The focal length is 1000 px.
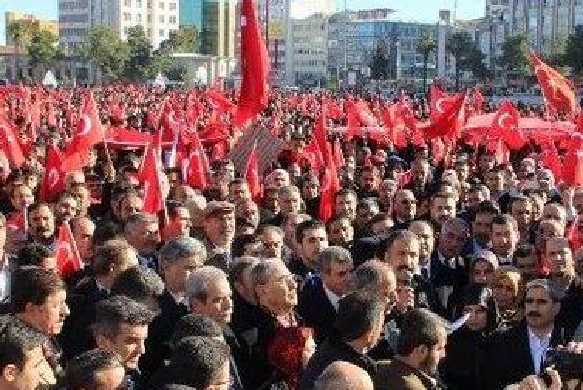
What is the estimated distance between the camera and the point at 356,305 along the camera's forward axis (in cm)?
452

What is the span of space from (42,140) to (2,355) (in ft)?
41.6

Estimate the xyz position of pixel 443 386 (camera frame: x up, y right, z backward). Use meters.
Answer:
(-0.90, 0.72, -4.72)

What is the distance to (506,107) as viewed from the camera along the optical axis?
16.1 metres

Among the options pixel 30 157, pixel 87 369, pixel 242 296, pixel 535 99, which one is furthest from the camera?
pixel 535 99

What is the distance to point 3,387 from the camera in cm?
401

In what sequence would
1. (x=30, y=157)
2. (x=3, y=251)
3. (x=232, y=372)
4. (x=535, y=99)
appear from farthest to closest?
1. (x=535, y=99)
2. (x=30, y=157)
3. (x=3, y=251)
4. (x=232, y=372)

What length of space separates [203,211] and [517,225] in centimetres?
264

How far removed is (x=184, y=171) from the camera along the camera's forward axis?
39.1 ft

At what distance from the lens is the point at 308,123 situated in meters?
22.5

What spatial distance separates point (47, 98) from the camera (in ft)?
104

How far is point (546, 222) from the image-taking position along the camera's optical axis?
771 cm

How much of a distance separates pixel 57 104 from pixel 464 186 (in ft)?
69.5

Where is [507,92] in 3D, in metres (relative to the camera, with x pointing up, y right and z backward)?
(7.19, 15.14, -69.57)

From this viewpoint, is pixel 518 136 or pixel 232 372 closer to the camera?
pixel 232 372

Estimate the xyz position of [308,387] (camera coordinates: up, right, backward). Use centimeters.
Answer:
(-85, 8, -442)

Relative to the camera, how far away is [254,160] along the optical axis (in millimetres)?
11402

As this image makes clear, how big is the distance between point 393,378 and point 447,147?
38.4 ft

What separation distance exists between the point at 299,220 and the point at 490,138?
918 cm

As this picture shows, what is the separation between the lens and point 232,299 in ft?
18.6

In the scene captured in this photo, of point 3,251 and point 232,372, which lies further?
point 3,251

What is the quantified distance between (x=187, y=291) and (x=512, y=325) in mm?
1837

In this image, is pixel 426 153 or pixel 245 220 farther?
pixel 426 153
